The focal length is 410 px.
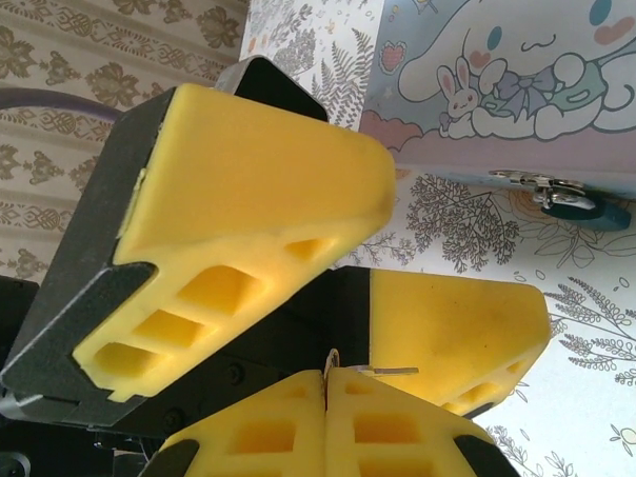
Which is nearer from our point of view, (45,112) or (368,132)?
(368,132)

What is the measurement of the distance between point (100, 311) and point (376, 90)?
0.17 m

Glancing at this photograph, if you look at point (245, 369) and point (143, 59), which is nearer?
point (245, 369)

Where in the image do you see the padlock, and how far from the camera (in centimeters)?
[590,213], 15.5 centimeters

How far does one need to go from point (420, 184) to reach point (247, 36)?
0.45 m

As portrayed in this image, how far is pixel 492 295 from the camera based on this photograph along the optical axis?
110 millimetres

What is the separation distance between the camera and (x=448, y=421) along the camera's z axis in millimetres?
67

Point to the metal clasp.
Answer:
[536, 184]

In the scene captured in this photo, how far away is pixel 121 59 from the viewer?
0.61m

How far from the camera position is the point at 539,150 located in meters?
0.12

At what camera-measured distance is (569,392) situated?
0.582 feet

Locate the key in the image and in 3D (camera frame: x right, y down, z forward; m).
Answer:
[393,371], at (0.021, 0.036, 0.113)

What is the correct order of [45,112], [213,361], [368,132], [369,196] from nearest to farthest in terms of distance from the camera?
[369,196] → [213,361] → [368,132] → [45,112]

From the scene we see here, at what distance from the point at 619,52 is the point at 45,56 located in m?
0.68

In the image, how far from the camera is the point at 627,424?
15.9 centimetres

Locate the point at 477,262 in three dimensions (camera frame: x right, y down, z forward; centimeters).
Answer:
(8.8, 1.3, 22.5)

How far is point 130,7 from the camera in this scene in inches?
23.89

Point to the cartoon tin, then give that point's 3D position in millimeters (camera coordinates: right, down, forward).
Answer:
(505,77), at (64, -55, 138)

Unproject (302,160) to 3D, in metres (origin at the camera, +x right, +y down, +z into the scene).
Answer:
(-0.002, -0.012, 0.061)

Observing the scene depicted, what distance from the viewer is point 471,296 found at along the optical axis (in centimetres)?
11.3

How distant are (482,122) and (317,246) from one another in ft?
0.35
